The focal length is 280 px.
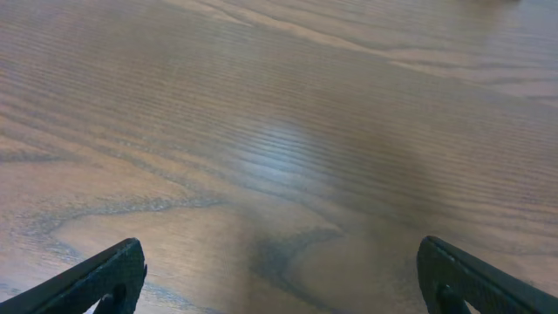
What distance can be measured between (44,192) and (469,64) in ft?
1.272

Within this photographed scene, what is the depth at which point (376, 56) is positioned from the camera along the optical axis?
0.920ft

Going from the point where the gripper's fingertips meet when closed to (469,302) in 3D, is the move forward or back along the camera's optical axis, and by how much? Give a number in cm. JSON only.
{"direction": "back", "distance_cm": 2.4}

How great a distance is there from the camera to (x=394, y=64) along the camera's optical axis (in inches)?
10.97

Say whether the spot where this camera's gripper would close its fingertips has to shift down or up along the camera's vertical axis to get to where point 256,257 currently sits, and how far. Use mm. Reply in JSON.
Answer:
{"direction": "down", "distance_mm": 29}

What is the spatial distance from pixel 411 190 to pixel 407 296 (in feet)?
0.247

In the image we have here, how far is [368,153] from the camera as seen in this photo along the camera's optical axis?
8.81 inches

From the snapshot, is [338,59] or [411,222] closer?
[411,222]

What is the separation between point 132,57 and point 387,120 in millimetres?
225

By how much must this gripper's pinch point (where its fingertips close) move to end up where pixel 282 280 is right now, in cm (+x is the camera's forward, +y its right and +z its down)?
(7.7, 0.4, 4.1)

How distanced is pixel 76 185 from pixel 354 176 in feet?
0.626

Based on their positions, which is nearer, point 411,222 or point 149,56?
point 411,222

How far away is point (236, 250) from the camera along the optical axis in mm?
176

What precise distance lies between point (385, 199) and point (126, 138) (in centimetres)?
19.3

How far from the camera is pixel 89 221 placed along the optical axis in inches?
6.80

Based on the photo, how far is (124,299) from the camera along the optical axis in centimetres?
8.4

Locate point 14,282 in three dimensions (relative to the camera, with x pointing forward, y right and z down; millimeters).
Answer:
(153, -143, 69)

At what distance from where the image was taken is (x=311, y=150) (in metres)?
0.218

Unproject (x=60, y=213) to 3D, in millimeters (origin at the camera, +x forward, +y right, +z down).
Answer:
(173, -133, 35)

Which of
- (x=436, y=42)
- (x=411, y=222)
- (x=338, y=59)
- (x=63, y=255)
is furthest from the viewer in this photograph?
(x=436, y=42)

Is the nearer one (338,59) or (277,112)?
(277,112)

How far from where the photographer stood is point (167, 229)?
177 mm

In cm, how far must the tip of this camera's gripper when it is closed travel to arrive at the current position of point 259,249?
8.7

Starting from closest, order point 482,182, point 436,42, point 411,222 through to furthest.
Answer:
point 411,222
point 482,182
point 436,42

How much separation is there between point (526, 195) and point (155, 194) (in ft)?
0.926

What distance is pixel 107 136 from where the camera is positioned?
0.201 metres

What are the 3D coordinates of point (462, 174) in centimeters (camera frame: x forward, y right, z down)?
(22.6, 15.0, 1.5)
